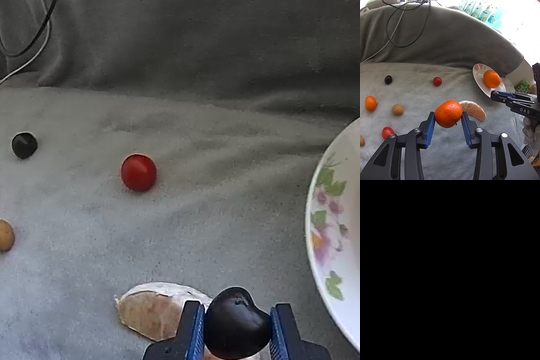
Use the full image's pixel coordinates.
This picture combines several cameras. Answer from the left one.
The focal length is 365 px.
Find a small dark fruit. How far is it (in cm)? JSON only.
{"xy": [235, 331], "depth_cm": 11.2}
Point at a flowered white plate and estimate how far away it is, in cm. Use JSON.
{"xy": [355, 315], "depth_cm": 15.9}
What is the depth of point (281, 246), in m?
0.212
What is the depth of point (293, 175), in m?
0.229
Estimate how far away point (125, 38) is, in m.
0.283
